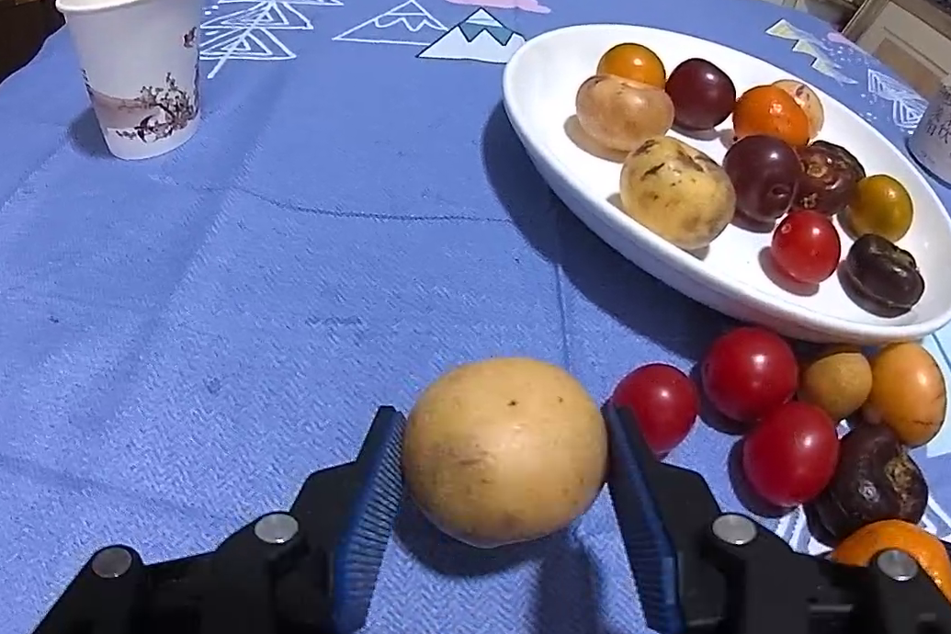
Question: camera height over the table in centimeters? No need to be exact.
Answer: 14 cm

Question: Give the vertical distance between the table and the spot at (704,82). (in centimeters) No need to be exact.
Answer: 4 cm

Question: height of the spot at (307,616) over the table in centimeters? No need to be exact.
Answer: 6 cm

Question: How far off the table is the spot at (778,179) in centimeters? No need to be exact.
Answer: 4 cm

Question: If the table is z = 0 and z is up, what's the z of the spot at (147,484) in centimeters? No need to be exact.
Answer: 0 cm

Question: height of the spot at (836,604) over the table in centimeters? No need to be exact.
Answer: 8 cm

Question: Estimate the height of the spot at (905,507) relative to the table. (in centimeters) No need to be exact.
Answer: 2 cm

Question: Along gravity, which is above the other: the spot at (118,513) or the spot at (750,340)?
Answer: The spot at (750,340)

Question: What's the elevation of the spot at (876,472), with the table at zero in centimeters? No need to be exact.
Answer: 2 cm

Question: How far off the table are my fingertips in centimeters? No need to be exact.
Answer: 3 cm

